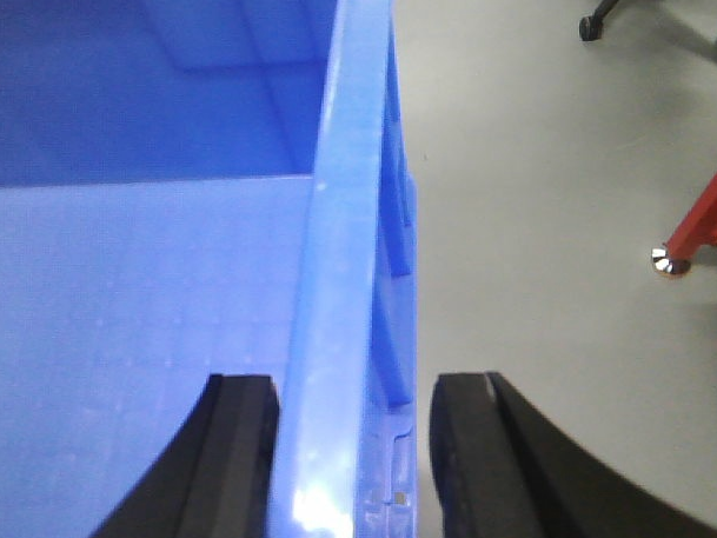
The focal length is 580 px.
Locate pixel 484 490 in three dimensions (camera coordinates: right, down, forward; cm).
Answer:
(1.8, 3.1, 8.4)

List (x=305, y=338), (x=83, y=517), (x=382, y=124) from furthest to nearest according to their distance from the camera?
(x=83, y=517) > (x=382, y=124) > (x=305, y=338)

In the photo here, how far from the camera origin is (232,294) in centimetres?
32.3

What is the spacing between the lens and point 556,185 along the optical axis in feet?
3.603

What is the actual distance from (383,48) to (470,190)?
1065 mm

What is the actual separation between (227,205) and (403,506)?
0.615 feet

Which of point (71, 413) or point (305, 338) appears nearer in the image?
point (305, 338)

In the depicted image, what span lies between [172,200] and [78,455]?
14.2 centimetres

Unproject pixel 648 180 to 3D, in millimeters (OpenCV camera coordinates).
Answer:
(521, -160, 1065)

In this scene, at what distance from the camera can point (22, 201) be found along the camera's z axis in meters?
0.352

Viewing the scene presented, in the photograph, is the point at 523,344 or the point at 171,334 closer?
the point at 171,334

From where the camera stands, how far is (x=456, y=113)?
1275 millimetres

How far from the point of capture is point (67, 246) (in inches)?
13.63

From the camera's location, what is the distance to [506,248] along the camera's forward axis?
3.562 ft

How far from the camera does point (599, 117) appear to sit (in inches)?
44.74

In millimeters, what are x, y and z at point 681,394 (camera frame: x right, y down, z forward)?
(622, 243, 1153)

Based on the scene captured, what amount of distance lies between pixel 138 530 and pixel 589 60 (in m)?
1.444

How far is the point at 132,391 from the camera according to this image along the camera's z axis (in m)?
0.283

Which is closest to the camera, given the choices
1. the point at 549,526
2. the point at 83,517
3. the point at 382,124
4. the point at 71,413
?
the point at 549,526

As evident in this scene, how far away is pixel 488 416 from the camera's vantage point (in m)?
0.099

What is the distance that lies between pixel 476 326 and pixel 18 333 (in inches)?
33.26

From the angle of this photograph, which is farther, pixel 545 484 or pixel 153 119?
pixel 153 119

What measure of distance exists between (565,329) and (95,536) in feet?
3.567
